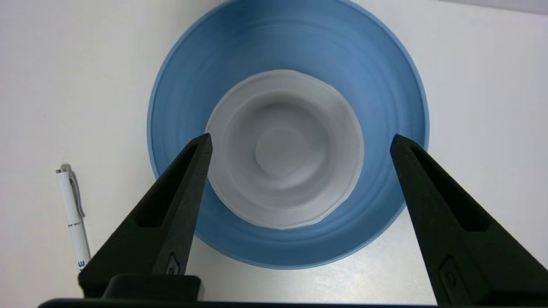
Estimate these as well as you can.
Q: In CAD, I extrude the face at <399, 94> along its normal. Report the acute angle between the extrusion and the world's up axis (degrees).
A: 43
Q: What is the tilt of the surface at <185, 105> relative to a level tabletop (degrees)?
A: 30
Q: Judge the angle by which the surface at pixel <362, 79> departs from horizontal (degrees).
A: 15
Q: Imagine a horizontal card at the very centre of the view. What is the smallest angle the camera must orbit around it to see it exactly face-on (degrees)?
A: 3
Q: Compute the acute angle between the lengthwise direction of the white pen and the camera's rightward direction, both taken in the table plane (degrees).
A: 78
